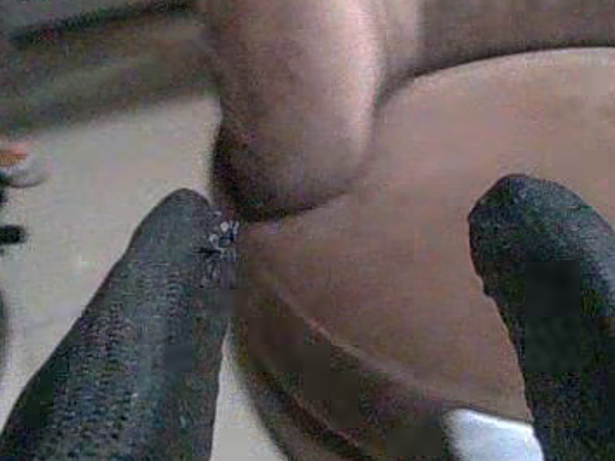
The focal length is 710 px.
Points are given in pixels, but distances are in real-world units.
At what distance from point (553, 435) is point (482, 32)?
82.1 cm

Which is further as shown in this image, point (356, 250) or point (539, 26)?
point (539, 26)

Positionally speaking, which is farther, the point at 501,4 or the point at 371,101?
the point at 501,4

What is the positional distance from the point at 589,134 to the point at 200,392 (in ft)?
2.33

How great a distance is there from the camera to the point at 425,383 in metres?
0.56

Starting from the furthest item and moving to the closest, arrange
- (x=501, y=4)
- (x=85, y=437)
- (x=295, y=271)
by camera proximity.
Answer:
(x=501, y=4) > (x=295, y=271) > (x=85, y=437)

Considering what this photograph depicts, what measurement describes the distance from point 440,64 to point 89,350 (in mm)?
831

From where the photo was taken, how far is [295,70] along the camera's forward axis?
563 mm

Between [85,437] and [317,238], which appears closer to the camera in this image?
[85,437]

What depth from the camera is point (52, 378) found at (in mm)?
66

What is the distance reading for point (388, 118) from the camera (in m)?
0.78

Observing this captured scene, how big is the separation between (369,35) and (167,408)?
0.66 meters

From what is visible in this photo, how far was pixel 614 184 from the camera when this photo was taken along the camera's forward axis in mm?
645

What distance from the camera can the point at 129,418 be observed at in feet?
0.21

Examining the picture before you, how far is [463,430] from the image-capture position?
1.735 ft

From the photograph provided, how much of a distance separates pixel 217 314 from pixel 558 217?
4.3 centimetres

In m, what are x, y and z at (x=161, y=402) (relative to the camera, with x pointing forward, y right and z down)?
(0.065, -0.013, 0.016)

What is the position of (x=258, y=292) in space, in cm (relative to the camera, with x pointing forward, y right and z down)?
(66.3, -4.5, 5.6)

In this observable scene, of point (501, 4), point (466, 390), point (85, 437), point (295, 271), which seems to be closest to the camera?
point (85, 437)

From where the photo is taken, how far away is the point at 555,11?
0.85m

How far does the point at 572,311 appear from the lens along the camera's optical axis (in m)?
0.08

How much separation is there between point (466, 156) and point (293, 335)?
0.24 m

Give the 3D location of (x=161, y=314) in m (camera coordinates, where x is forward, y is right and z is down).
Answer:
(0.072, -0.015, 0.008)
